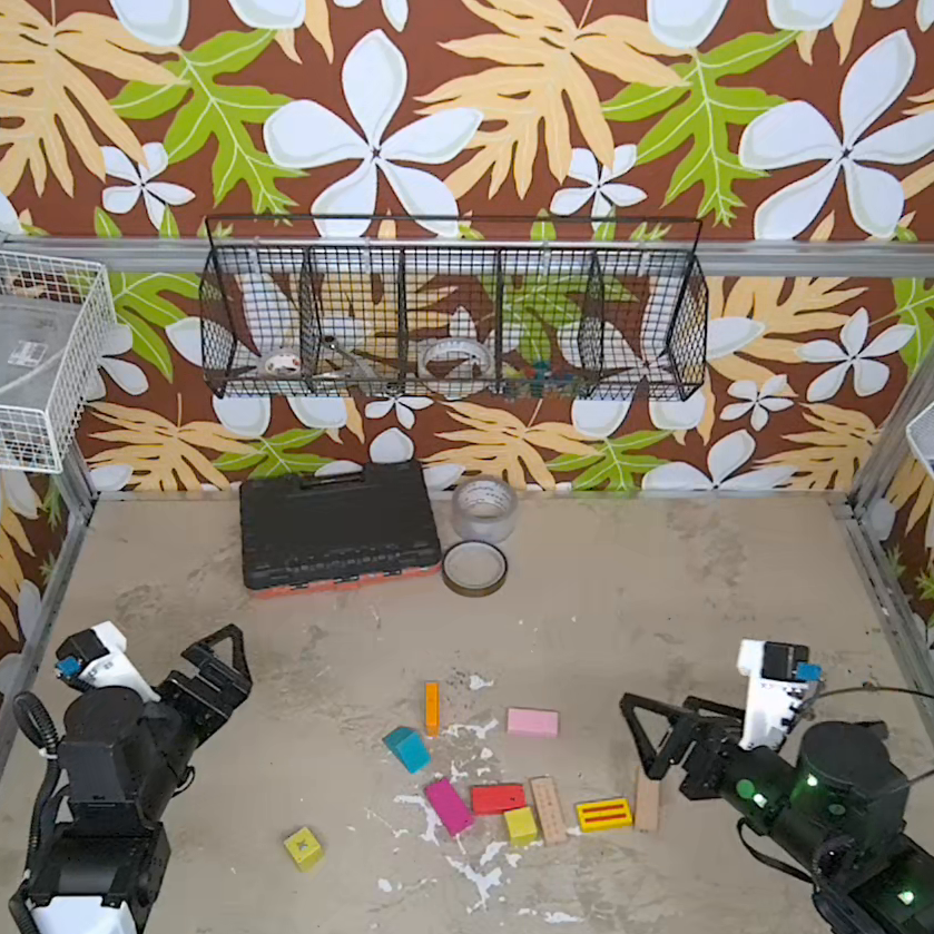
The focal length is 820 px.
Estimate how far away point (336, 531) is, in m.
1.147
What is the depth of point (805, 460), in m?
1.220
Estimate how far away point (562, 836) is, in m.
0.894
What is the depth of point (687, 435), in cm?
118.1
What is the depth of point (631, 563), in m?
1.137
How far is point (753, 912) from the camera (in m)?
0.855
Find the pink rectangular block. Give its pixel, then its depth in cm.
(523, 723), 97.5 cm
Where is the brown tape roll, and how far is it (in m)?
(477, 568), 1.145 m
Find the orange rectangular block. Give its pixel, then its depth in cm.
(432, 694), 98.8 cm
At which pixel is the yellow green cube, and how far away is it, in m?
(302, 846), 0.870 m
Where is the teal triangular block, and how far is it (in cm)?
(413, 749), 95.1 cm
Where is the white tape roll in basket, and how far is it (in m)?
(459, 361), 1.098 m
